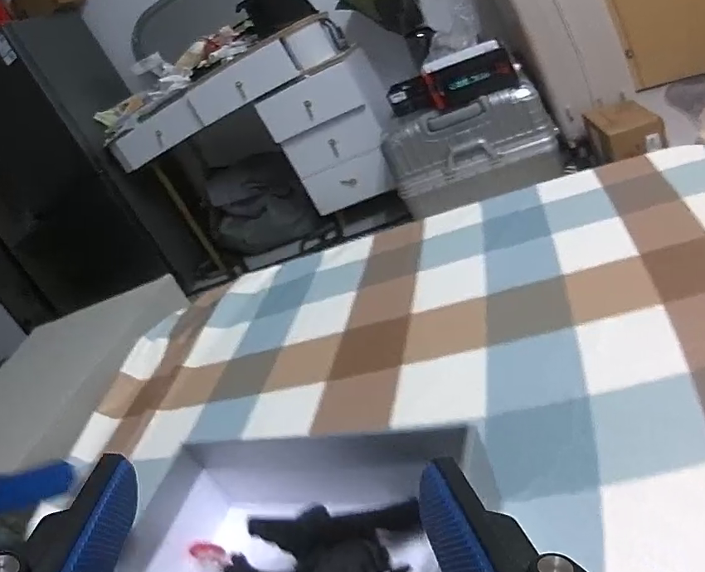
Say whether the spot at (x=7, y=338) is located less than 40 in from the camera that shot this. Answer yes or no. -> No
Please compute the straight-line distance between the spot at (x=289, y=297) and the spot at (x=148, y=377). Reply in plain English. -> 7.2 in
Is the spot at (x=148, y=377) more distant from the camera than 9.8 in? Answer yes or no. -> Yes
How far apart, point to point, are the spot at (x=6, y=26) and the spot at (x=7, y=338)? Reply in plain English. -> approx 76.4 in
what is the distance from camera to the spot at (x=6, y=26) minus the distance to the spot at (x=80, y=515)
Reply in plain English. -> Estimated 54.6 in.
Is the spot at (x=243, y=341) in excess of 30 in from the lens? Answer yes or no. -> No
i need the depth for the spot at (x=289, y=297)
Reply in plain English. -> 21.5 in or so.
In this picture, how far from the camera is the spot at (x=104, y=285)? Reply in plain English. -> About 85.2 in from the camera.
